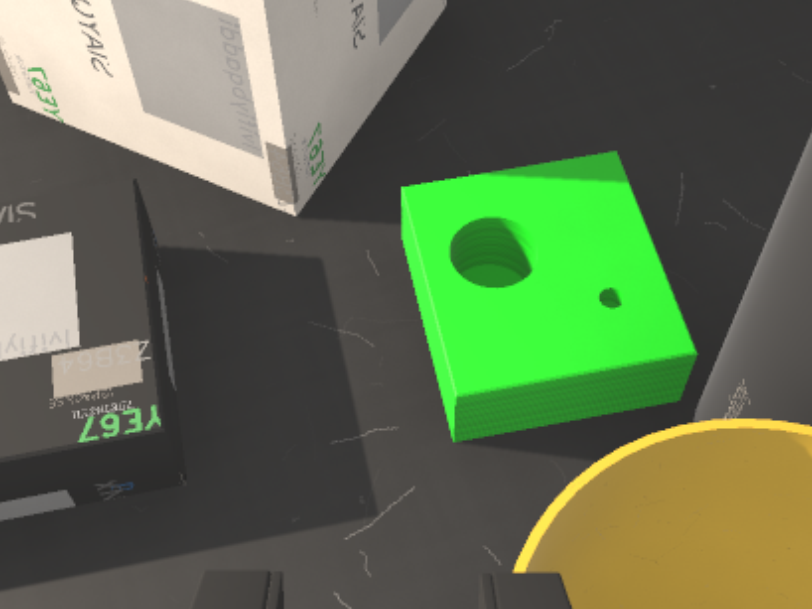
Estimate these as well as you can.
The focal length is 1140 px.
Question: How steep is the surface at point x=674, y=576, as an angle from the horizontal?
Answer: 71°

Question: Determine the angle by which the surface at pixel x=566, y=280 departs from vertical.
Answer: 90°

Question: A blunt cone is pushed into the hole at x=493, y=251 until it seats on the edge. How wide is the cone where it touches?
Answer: 2.3 centimeters

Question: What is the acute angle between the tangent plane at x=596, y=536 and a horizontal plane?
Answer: 82°

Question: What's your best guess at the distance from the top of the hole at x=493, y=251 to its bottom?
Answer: 2.1 centimeters

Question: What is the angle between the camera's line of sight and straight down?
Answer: 34°

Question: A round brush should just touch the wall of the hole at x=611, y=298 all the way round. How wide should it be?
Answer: 0.6 centimeters

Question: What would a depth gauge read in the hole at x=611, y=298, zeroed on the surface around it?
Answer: 0.5 centimeters

